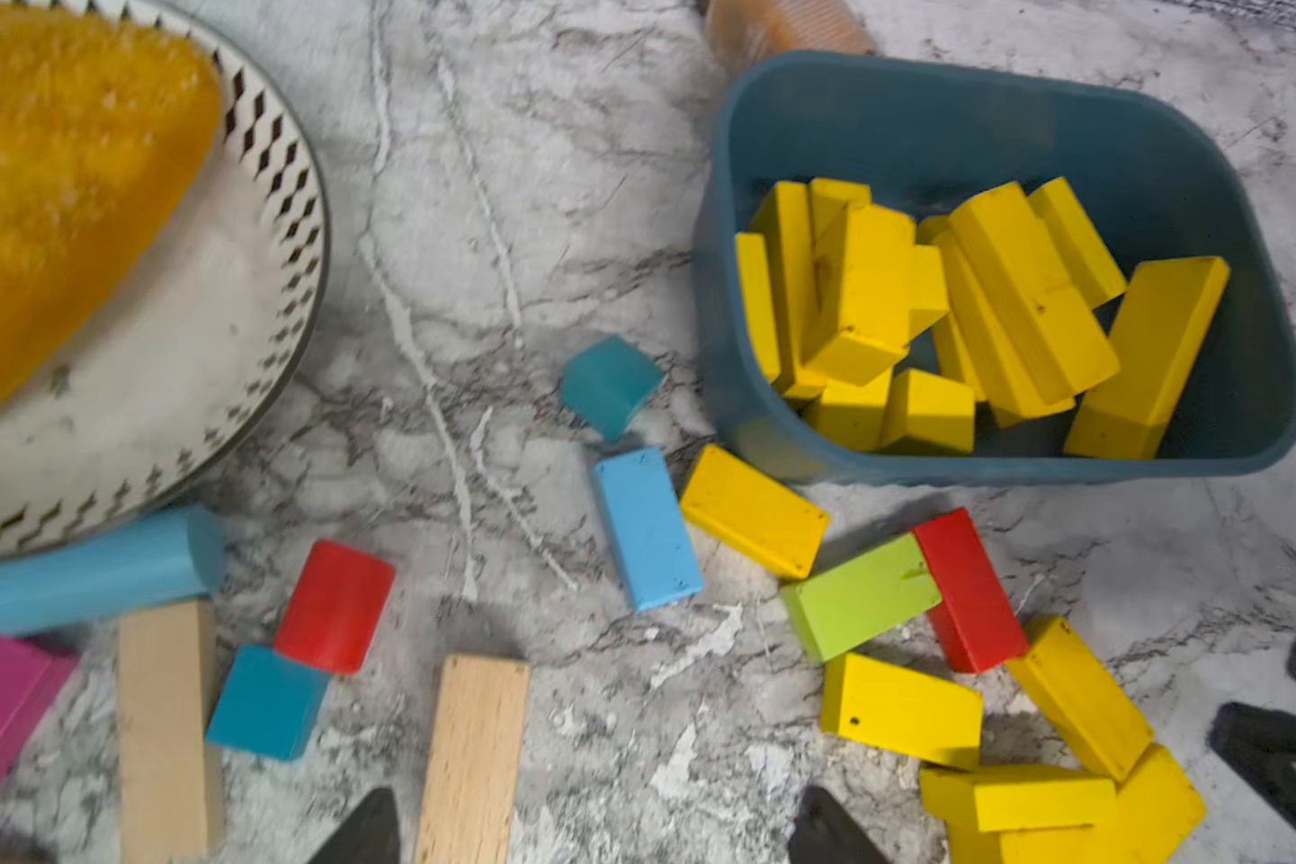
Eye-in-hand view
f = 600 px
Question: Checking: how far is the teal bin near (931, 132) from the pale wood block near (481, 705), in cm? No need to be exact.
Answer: 30 centimeters

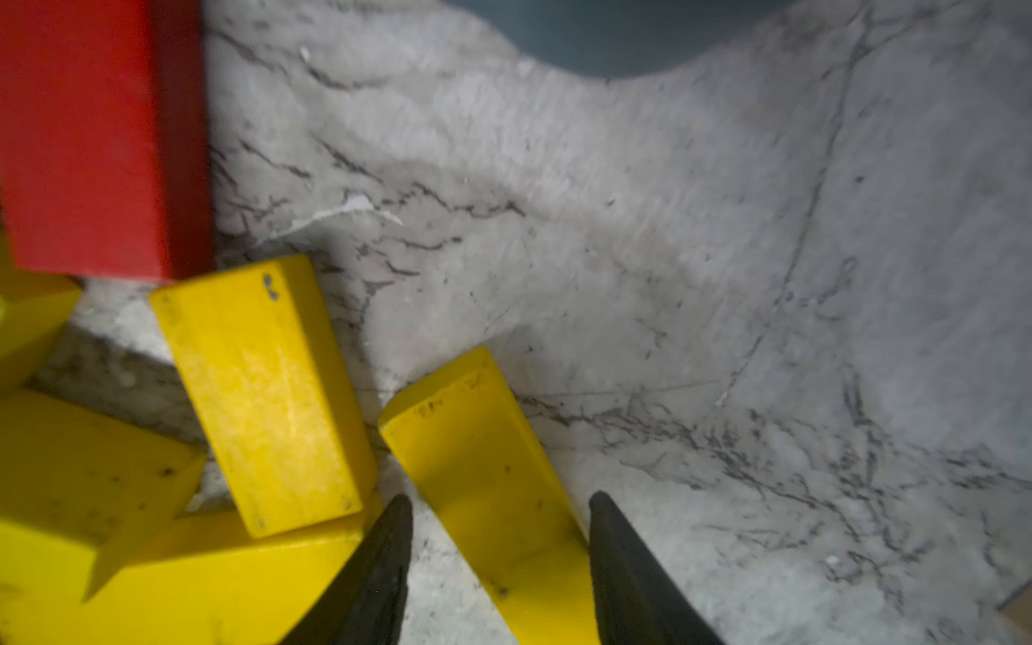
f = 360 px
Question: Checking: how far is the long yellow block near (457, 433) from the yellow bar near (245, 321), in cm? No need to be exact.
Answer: 5 centimeters

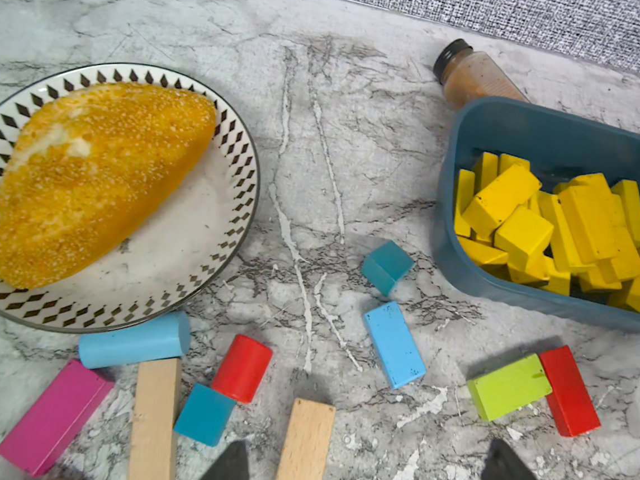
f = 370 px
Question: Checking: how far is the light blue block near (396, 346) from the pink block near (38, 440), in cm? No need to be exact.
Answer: 23 centimeters

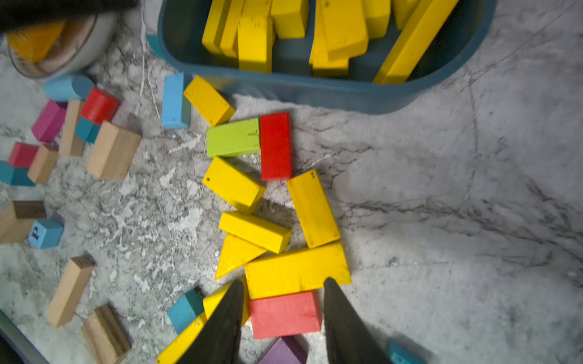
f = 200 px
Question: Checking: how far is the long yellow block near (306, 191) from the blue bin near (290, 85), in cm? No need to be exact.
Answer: 8 centimeters

